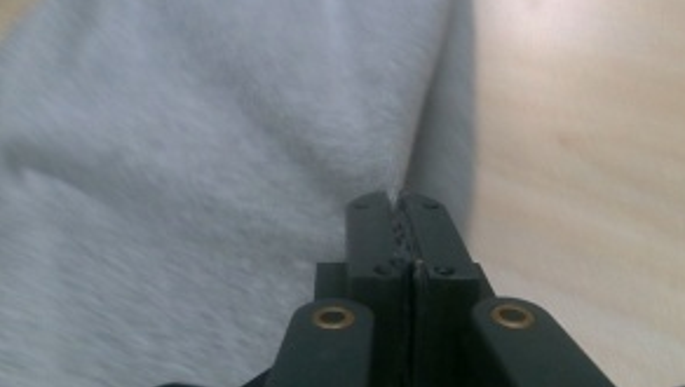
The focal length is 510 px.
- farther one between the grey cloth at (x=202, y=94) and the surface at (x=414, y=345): The grey cloth at (x=202, y=94).
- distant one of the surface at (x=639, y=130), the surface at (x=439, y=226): The surface at (x=639, y=130).
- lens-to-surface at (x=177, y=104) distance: 19 centimetres.
